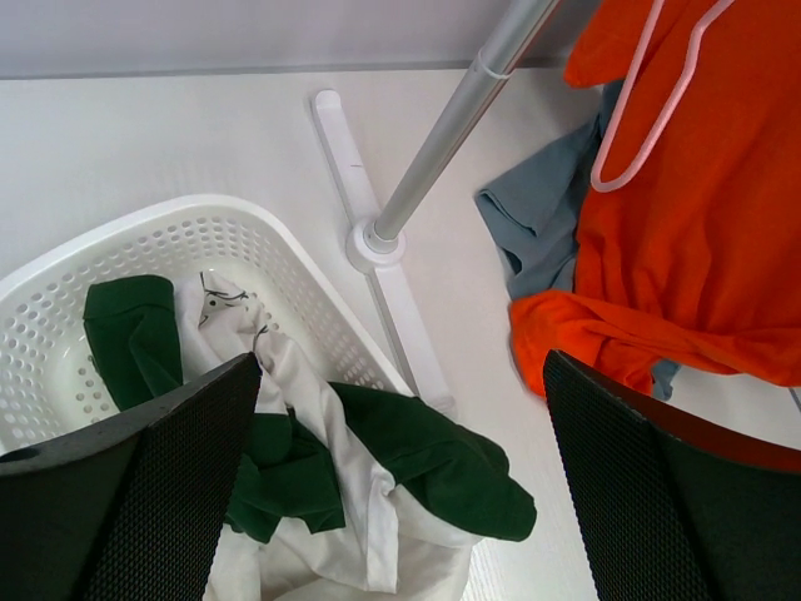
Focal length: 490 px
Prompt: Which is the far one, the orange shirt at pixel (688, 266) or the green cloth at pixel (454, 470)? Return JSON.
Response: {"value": "orange shirt"}

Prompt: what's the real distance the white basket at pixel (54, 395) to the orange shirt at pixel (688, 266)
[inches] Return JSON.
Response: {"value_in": 22.3}

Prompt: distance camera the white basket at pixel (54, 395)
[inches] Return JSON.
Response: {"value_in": 14.8}

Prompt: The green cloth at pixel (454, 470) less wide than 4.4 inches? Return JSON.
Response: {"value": true}

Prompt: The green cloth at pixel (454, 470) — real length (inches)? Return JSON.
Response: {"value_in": 6.6}

